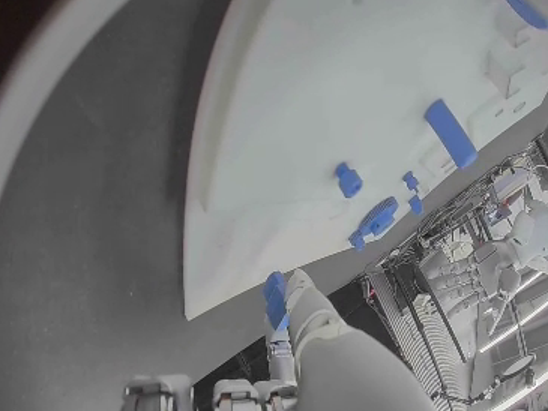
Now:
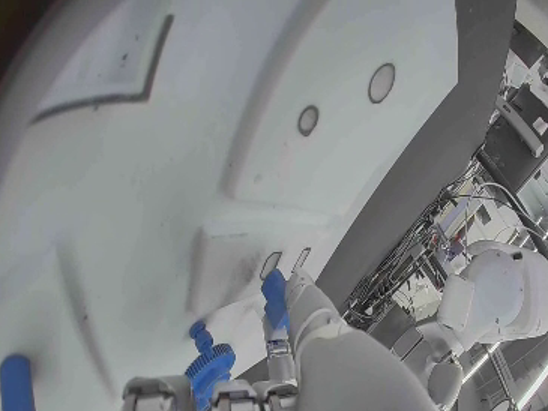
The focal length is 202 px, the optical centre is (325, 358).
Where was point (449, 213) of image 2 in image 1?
[506, 177]
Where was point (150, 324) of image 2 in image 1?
[414, 151]
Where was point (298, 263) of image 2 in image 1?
[449, 168]
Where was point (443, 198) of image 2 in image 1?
[505, 164]
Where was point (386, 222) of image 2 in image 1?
[472, 168]
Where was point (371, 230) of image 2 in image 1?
[465, 169]
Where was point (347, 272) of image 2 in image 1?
[438, 195]
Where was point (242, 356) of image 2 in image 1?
hidden
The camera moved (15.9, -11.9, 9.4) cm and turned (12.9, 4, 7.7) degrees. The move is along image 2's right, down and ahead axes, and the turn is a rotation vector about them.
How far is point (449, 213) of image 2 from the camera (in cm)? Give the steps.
Same point in image 1: (506, 177)
Lens distortion: too large to triangulate
Depth ~ 61.7 cm
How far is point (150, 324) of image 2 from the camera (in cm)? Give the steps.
Same point in image 1: (414, 151)
Lens distortion: too large to triangulate
Depth ~ 9.3 cm
